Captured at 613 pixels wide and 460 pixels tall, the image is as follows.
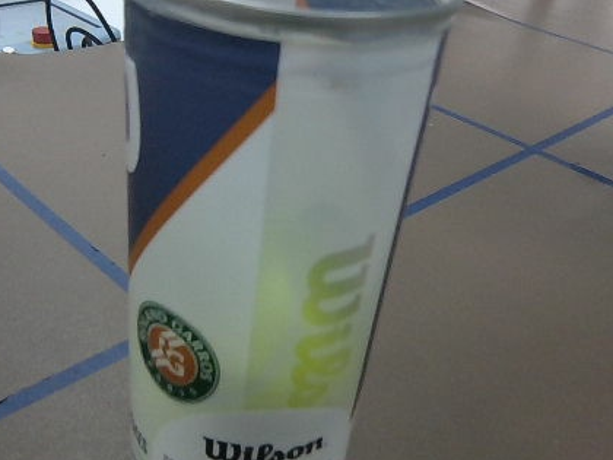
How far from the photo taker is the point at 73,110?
560 millimetres

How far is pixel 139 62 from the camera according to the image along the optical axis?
0.139m

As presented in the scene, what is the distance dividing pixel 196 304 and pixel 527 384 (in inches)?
9.86

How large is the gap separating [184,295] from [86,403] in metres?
0.176

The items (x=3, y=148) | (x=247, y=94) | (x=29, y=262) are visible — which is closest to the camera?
(x=247, y=94)

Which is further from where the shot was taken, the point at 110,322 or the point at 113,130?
the point at 113,130

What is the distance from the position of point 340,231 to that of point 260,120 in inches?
1.28

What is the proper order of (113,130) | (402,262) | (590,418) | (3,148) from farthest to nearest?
1. (113,130)
2. (3,148)
3. (402,262)
4. (590,418)

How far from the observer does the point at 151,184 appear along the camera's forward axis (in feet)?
0.494

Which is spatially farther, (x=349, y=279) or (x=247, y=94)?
(x=349, y=279)

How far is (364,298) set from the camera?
0.169m

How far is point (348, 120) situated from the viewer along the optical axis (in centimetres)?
13.1

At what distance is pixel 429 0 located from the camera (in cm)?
15.7

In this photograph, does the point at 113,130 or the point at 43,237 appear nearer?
the point at 43,237

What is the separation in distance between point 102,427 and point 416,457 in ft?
0.460

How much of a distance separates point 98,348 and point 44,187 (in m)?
0.164

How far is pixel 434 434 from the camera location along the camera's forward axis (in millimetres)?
320

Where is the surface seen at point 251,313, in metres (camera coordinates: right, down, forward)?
(-0.013, 0.019, 0.157)

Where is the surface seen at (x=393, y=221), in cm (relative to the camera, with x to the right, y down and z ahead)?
(2.1, -0.2, 16.3)

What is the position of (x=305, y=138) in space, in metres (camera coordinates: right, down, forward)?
(0.000, -0.018, 0.131)

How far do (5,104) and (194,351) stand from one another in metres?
0.465

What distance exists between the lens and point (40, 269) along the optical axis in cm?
38.3

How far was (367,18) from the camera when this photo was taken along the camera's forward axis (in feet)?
0.392
